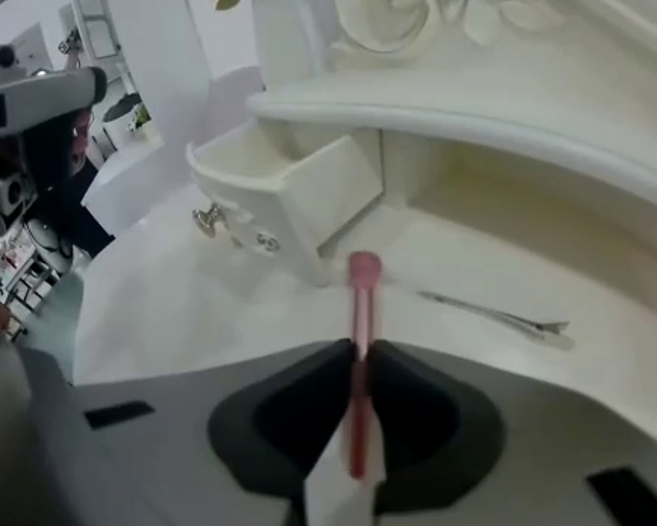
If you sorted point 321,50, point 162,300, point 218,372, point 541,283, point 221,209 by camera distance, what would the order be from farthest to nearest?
1. point 321,50
2. point 162,300
3. point 221,209
4. point 541,283
5. point 218,372

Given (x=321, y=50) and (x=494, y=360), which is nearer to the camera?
(x=494, y=360)

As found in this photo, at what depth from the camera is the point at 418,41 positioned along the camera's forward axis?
133 millimetres

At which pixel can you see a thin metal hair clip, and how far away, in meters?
[501, 316], 0.103 meters

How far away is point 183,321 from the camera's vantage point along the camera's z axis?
0.162 meters

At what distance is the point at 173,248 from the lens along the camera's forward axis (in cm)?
22.3

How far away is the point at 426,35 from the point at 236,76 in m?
0.523

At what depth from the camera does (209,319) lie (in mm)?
157

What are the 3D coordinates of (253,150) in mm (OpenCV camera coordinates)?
(-80, -112, 214)

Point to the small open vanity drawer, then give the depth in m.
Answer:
(276, 186), 0.094 m

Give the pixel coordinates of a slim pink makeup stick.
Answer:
[361,295]

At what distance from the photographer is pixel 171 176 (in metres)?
0.720

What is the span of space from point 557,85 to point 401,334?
0.680 ft

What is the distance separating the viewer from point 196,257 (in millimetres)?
203

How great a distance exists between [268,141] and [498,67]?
0.226 m

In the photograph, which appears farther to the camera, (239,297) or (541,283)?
(239,297)

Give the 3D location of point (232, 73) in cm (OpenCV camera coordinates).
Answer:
(-26.9, -47.3, 45.8)

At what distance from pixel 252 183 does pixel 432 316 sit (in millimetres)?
115

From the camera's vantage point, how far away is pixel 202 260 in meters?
0.198

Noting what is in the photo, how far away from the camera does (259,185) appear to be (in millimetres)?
97
